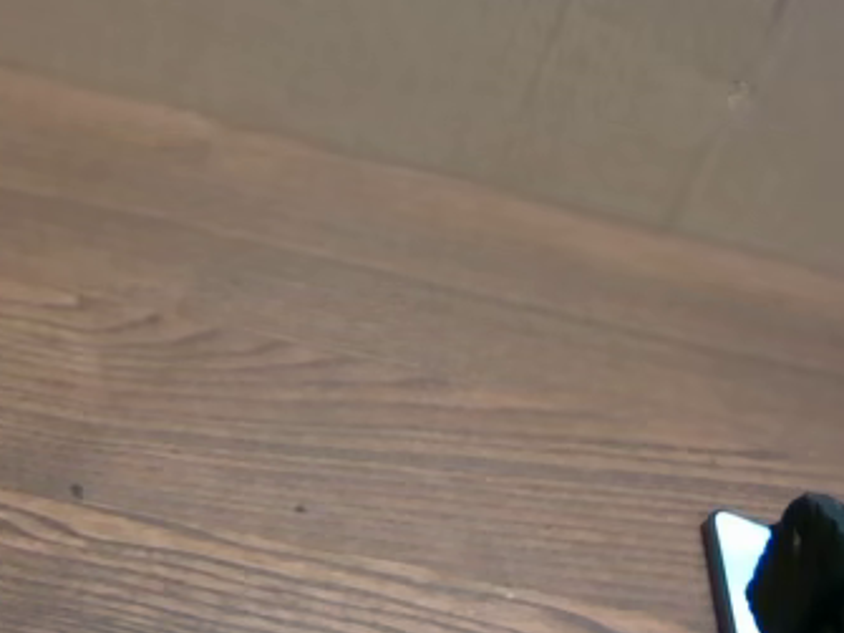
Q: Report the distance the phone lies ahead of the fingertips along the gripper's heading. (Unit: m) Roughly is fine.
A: About 0.19 metres along the axis.
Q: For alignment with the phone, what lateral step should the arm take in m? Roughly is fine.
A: It's 0.18 metres right.
